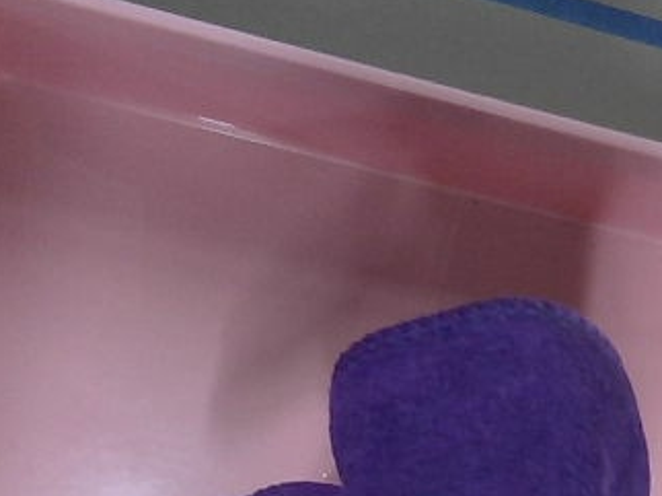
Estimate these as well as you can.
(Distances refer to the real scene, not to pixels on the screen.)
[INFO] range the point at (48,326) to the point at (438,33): 17.7 centimeters
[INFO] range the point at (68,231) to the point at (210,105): 6.9 centimeters
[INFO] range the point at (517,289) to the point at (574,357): 17.5 centimeters
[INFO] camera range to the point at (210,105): 32.5 centimeters
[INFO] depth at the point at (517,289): 35.3 centimeters
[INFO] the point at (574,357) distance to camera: 18.0 centimeters
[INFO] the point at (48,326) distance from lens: 34.0 centimeters
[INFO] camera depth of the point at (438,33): 35.8 centimeters
